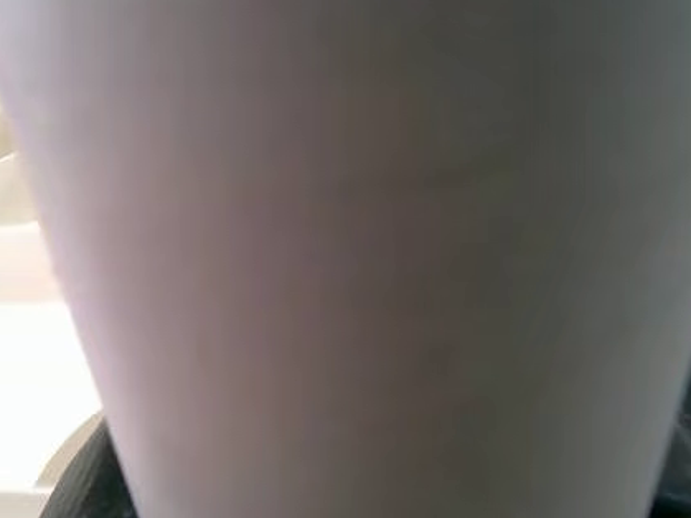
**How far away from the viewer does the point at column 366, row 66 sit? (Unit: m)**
approx. 0.042 m

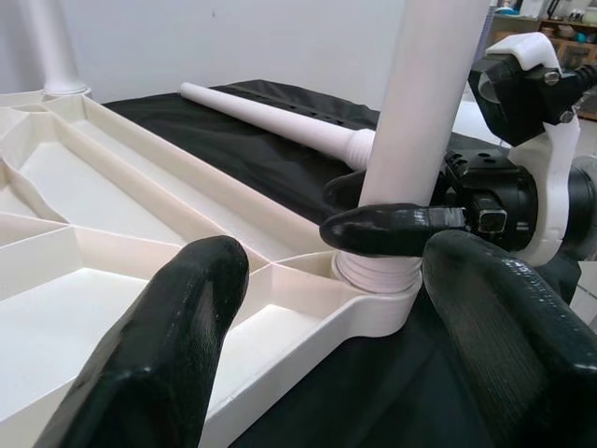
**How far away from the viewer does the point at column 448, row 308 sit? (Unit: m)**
approx. 0.090 m

